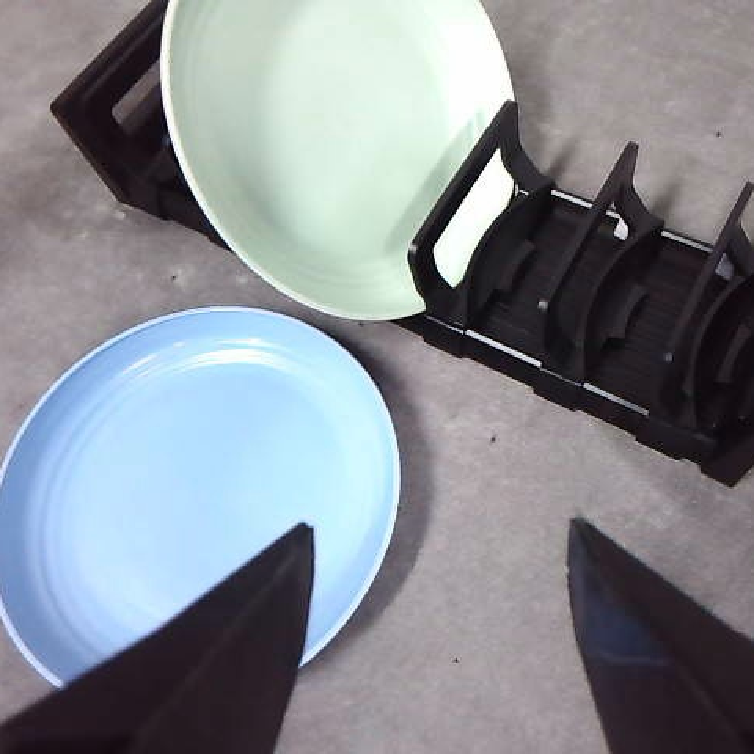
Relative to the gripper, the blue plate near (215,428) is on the left.
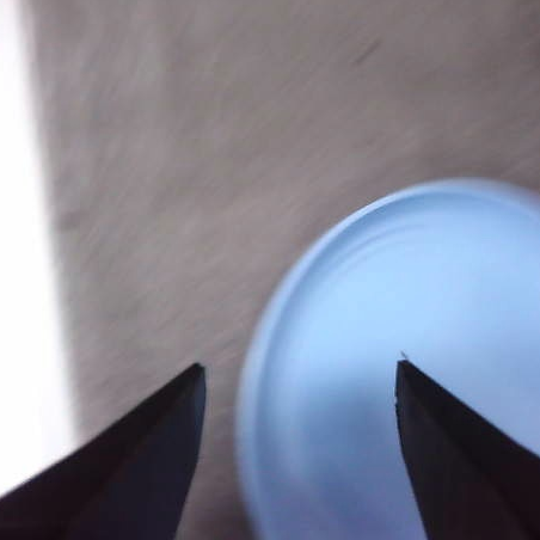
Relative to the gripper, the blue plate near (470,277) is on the right.
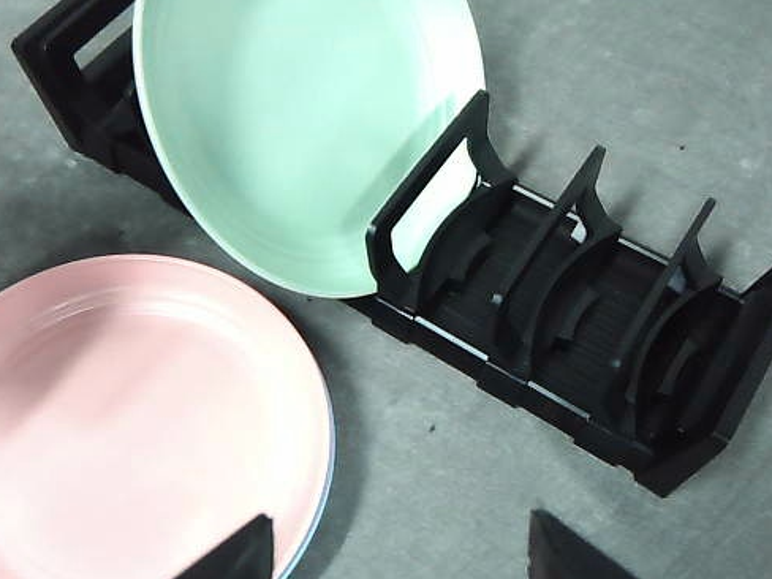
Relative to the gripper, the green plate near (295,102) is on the left.
